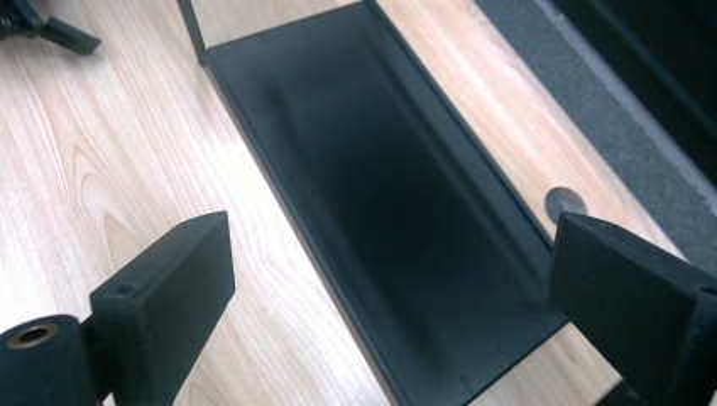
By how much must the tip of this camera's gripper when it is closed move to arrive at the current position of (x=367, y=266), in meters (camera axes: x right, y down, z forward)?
(0.000, 0.048, 0.206)

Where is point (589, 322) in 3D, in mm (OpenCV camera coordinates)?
(53, 28, 84)

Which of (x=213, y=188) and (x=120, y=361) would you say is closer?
(x=120, y=361)

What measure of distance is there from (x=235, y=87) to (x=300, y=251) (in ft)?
0.565

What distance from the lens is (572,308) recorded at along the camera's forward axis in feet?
0.293

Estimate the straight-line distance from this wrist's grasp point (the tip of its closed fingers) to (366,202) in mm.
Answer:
226

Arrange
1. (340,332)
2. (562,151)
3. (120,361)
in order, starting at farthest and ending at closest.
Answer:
(562,151)
(340,332)
(120,361)

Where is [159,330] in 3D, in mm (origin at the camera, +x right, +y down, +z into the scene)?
(-35, 23, 65)

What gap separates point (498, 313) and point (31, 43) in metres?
0.507

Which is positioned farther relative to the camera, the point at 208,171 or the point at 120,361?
the point at 208,171

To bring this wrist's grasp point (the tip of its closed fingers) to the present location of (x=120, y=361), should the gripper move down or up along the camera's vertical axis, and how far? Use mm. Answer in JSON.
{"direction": "down", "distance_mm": 20}

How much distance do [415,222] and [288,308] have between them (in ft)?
0.445

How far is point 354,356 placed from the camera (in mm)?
306

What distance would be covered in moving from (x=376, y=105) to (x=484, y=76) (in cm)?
14.4

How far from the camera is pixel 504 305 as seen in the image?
1.065 feet

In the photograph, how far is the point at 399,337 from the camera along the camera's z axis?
0.302 meters

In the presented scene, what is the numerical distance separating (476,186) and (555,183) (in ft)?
0.315

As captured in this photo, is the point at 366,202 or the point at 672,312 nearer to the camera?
the point at 672,312

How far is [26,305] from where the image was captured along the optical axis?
27.9cm

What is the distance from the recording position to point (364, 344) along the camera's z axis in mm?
299

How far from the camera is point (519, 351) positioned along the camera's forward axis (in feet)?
1.025

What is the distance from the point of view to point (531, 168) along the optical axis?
39.1 cm

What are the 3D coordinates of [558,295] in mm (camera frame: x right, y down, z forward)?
(51, 24, 93)

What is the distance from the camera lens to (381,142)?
364 mm

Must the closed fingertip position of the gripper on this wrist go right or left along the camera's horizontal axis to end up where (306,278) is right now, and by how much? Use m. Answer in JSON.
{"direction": "left", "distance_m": 0.053}

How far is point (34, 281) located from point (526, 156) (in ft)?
1.517

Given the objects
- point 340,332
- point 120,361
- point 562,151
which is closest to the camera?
point 120,361
